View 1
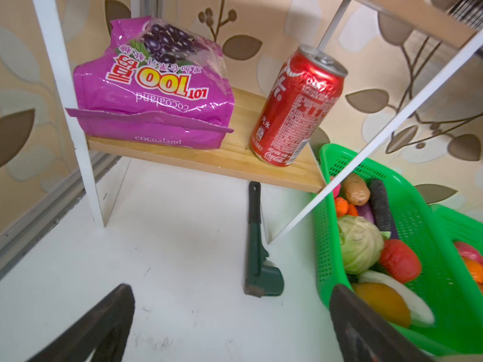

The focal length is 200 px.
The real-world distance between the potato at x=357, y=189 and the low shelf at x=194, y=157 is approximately 0.405 m.
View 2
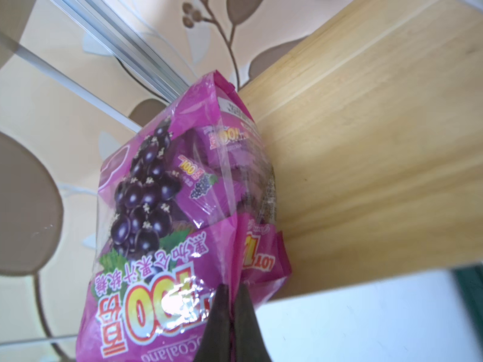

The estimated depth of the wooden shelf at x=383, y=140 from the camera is 0.123 m.
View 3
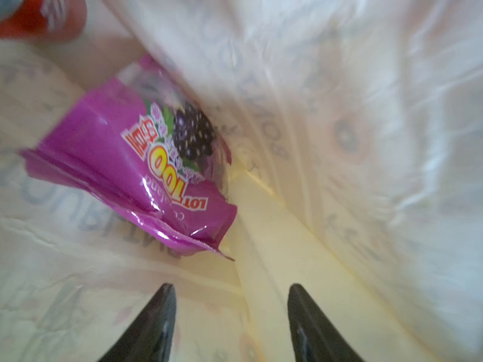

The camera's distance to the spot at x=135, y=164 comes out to 0.116 m.
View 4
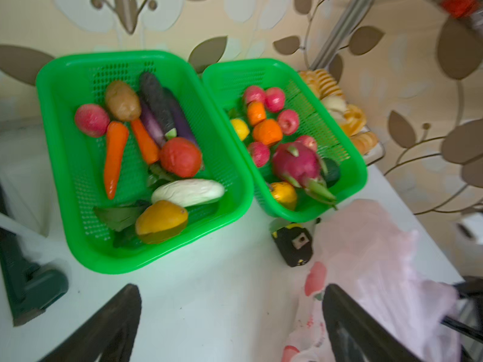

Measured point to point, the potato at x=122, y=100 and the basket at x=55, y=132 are 0.121 m apart.
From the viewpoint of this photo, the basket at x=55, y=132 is 0.283 m away.
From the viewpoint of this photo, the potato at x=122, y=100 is 0.365 m away.
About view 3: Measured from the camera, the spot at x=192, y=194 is 0.159 m away.
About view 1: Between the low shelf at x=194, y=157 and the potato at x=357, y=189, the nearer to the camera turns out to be the low shelf.
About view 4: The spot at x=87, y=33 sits 0.334 m from the camera.
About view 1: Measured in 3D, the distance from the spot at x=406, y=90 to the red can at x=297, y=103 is 0.362 m.
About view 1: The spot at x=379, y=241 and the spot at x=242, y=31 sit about 0.439 m from each other.
